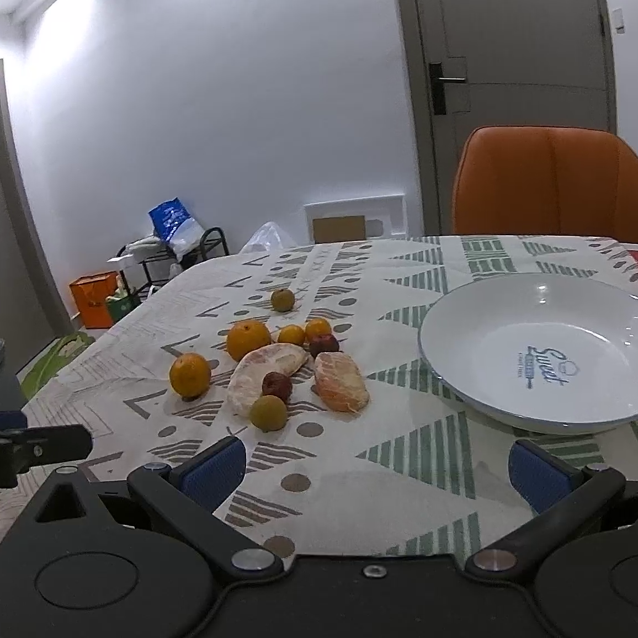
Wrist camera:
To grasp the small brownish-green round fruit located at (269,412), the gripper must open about 2.8 centimeters.
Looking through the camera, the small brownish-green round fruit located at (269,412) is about 28.1 centimeters away.
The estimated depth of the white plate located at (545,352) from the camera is 31.7 centimeters.
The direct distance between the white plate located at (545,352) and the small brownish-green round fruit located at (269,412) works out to 22.0 centimeters.
